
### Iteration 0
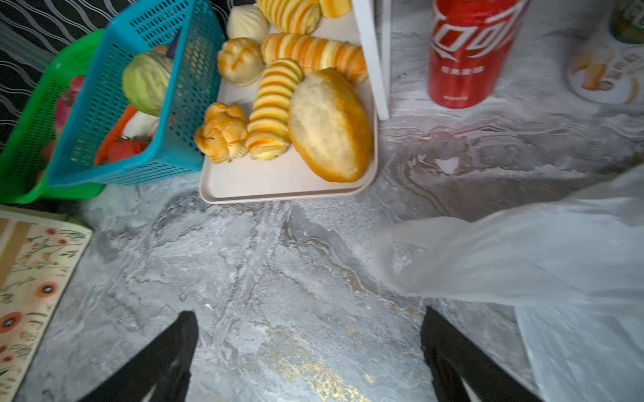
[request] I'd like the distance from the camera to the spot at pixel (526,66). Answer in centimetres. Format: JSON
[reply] {"result_cm": 23.4}
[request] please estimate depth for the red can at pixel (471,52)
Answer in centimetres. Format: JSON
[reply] {"result_cm": 18.1}

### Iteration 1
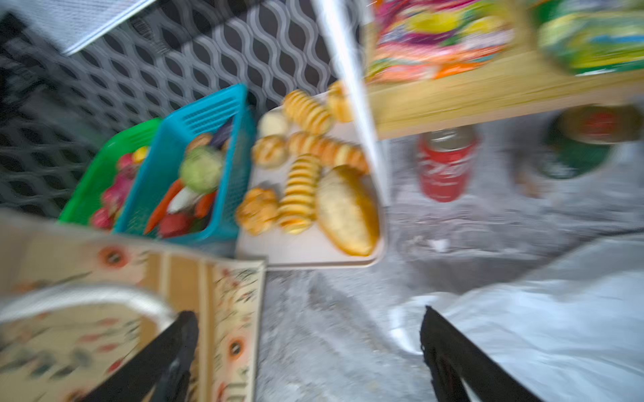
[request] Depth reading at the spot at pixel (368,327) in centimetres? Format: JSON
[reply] {"result_cm": 30.1}
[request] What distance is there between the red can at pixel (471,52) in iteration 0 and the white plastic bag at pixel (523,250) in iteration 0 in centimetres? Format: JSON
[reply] {"result_cm": 14.7}
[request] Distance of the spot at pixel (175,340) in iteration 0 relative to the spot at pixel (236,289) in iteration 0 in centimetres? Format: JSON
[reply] {"result_cm": 22.7}

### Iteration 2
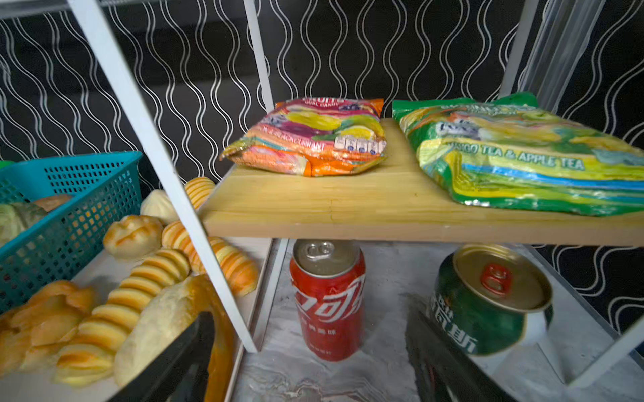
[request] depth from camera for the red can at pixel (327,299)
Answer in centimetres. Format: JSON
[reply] {"result_cm": 16.7}
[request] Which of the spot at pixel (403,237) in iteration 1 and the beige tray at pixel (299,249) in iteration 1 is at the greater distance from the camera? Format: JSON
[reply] {"result": "beige tray at pixel (299,249) in iteration 1"}
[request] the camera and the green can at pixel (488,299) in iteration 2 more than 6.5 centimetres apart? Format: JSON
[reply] {"result": true}

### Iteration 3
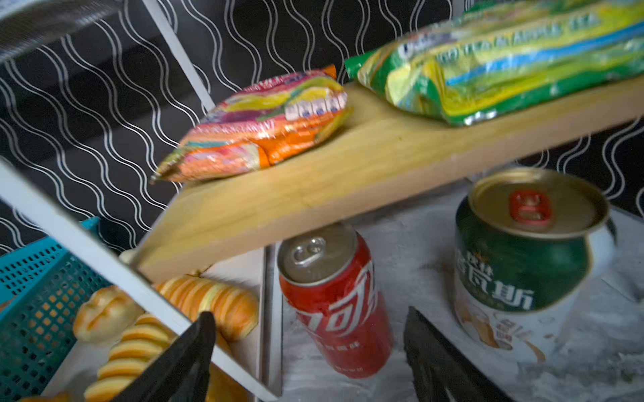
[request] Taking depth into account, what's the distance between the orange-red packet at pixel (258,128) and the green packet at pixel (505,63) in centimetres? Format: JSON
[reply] {"result_cm": 12.2}
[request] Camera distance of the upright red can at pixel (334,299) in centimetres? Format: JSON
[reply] {"result_cm": 12.7}
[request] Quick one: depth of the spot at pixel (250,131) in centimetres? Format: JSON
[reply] {"result_cm": 13.7}
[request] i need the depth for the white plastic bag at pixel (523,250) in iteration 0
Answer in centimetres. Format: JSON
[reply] {"result_cm": 15.2}

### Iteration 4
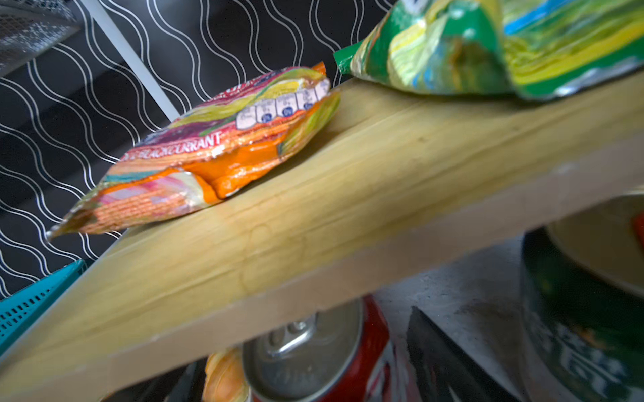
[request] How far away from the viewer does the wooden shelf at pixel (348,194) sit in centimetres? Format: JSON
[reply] {"result_cm": 6.2}
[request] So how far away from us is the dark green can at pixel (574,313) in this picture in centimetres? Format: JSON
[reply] {"result_cm": 7.2}
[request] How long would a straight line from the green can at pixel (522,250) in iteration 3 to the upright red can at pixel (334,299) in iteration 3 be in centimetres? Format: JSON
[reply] {"result_cm": 9.6}

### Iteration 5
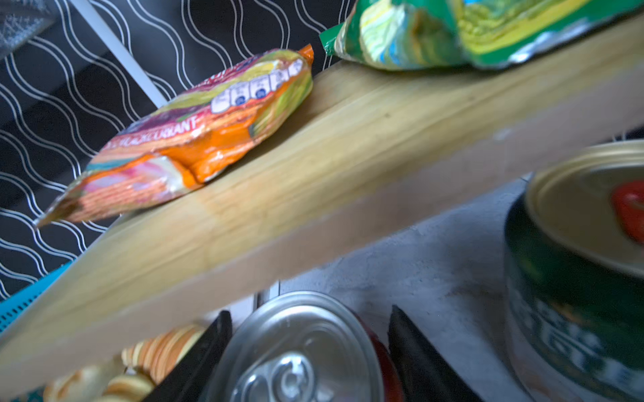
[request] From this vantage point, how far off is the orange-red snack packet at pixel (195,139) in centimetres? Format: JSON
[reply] {"result_cm": 8.3}
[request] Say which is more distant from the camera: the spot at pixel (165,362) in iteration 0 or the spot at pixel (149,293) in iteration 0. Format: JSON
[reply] {"result": "spot at pixel (149,293) in iteration 0"}
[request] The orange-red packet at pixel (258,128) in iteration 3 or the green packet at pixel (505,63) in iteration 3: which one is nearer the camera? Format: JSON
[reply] {"result": "green packet"}
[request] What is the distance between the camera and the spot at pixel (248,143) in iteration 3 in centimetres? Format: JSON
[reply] {"result_cm": 13.5}
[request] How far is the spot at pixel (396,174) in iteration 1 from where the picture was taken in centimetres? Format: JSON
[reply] {"result_cm": 38.3}
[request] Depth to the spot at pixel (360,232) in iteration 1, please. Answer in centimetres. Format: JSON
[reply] {"result_cm": 31.6}
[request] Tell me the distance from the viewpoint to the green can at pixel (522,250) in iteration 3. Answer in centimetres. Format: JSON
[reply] {"result_cm": 11.0}
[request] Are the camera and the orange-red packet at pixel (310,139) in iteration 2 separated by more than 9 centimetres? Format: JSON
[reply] {"result": true}
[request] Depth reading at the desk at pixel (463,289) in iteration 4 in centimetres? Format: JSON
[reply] {"result_cm": 18.5}
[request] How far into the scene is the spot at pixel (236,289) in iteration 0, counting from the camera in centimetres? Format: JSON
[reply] {"result_cm": 28.9}
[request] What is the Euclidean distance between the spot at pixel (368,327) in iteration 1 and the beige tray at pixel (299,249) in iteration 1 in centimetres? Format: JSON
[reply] {"result_cm": 15.3}
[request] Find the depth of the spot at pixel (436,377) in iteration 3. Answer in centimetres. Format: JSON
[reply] {"result_cm": 7.5}
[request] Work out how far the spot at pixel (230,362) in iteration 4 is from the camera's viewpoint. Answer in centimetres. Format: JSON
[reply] {"result_cm": 19.3}
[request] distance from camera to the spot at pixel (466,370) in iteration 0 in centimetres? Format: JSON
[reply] {"result_cm": 6.9}
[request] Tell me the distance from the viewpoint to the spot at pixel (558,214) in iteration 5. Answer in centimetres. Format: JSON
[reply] {"result_cm": 7.2}
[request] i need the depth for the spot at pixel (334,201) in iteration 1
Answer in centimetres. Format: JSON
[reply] {"result_cm": 33.4}
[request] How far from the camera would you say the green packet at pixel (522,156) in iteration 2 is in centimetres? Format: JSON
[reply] {"result_cm": 12.8}
